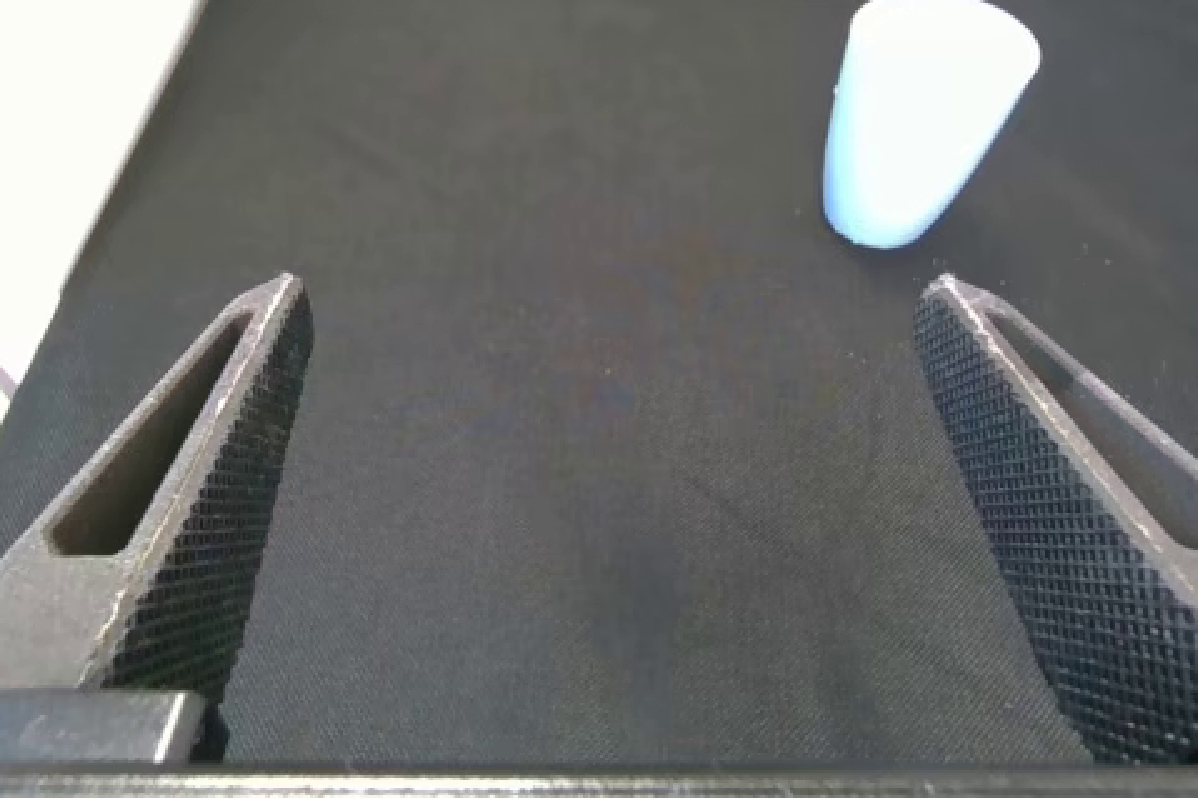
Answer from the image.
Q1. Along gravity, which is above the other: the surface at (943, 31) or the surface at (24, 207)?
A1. the surface at (943, 31)

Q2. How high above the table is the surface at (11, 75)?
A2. 6.9 centimetres

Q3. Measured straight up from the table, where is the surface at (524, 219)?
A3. 0.0 centimetres

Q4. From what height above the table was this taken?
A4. 29.6 centimetres

